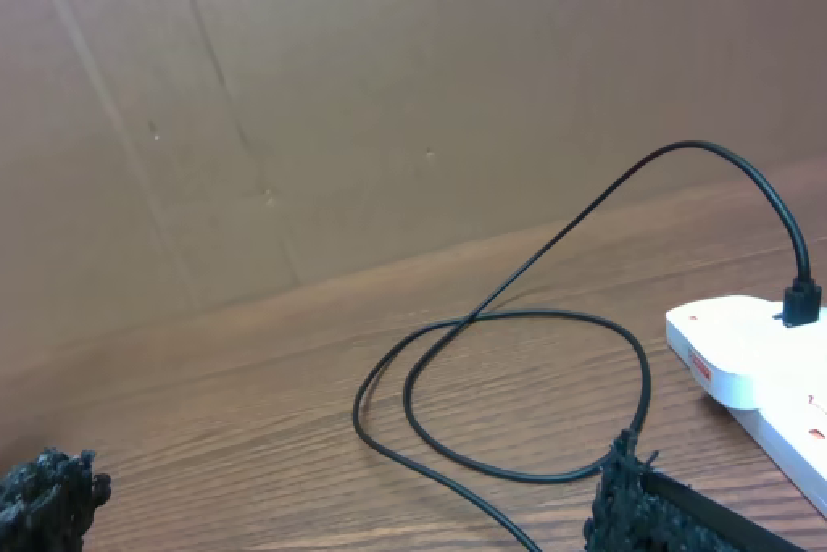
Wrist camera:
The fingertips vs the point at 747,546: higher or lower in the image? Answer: Higher
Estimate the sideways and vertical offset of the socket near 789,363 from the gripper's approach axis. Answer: 21.9 cm right, then 7.0 cm down
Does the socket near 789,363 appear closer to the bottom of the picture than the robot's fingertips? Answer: No
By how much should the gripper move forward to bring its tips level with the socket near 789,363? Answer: Around 14.9 cm
